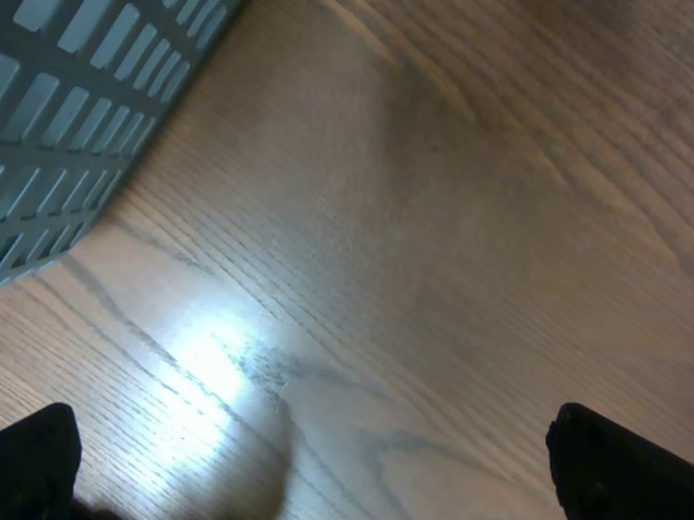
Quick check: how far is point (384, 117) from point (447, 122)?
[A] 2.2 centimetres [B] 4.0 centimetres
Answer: B
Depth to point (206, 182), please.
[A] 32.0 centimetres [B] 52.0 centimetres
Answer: A
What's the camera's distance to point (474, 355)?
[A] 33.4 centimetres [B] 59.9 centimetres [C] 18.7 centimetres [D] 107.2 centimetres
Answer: A
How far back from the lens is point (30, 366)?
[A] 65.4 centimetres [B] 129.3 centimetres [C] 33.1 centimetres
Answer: C
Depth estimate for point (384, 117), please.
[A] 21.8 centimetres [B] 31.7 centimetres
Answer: B
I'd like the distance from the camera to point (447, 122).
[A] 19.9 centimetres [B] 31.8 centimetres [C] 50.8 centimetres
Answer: B
